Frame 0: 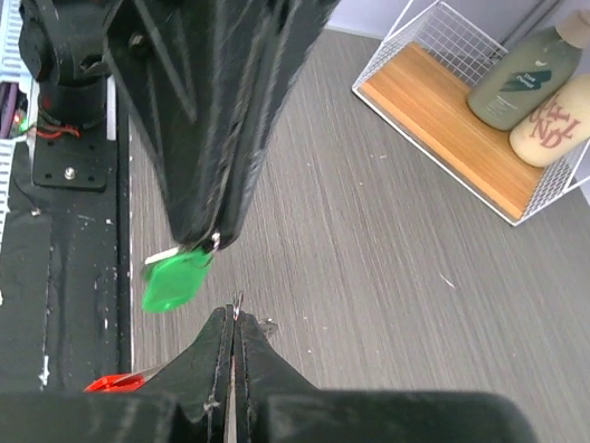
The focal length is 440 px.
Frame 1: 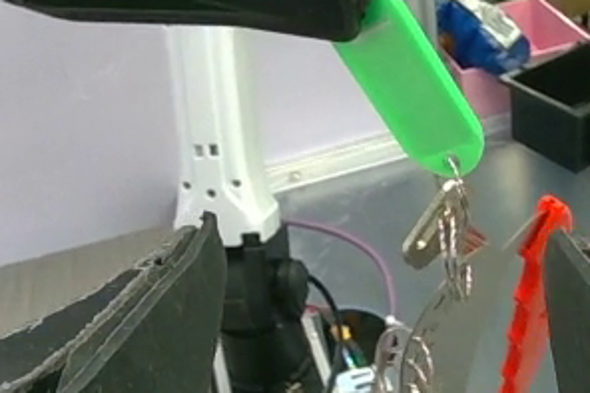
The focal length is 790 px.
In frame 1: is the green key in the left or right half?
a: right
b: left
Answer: a: right
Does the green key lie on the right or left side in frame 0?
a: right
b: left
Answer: b: left
